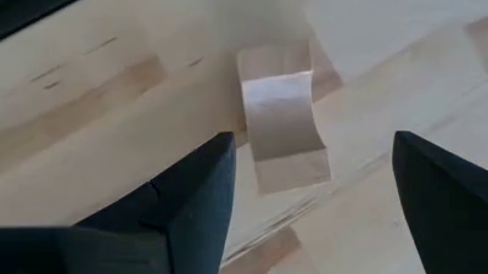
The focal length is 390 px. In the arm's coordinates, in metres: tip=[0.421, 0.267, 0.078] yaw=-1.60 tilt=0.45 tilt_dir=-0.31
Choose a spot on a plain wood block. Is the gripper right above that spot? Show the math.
Plain wood block: pixel (282, 113)
Spot straight below the gripper: (286, 133)
Error right in the picture ≈ -0.002 m
Error up in the picture ≈ 0.009 m
Picture right, in the arm's axes = (cos(yaw), sin(yaw)) = (cos(-1.60), sin(-1.60)) = (-0.029, -1.000)
Picture up, in the arm's axes = (-sin(yaw), cos(yaw)) = (1.000, -0.029)
Move = error right · picture right + error up · picture up = -0.002 · (-0.029, -1.000) + 0.009 · (1.000, -0.029) = (0.009, 0.002) m
Goal = tip + move = (0.421, 0.267) + (0.009, 0.002) = (0.430, 0.269) m
Distance to move = √(0.009² + 0.002²) = 0.009 m
Lined up (within 0.02 m)? 0.009 < 0.02, so yes
